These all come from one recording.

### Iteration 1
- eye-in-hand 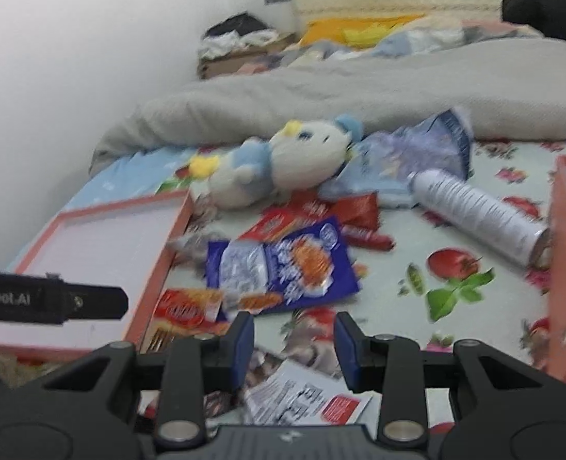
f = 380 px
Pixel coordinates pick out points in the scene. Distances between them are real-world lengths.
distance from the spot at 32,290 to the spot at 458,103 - 76 centimeters.

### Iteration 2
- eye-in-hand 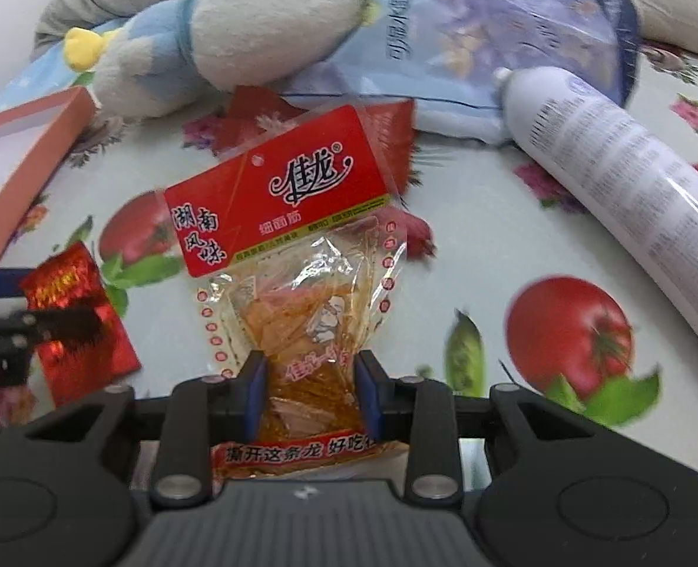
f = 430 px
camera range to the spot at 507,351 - 19 centimeters.
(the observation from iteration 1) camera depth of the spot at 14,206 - 101 centimeters.
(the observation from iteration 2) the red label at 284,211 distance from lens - 17 centimeters.
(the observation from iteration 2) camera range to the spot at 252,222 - 17 centimeters.
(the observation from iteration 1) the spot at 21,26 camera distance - 92 centimeters.
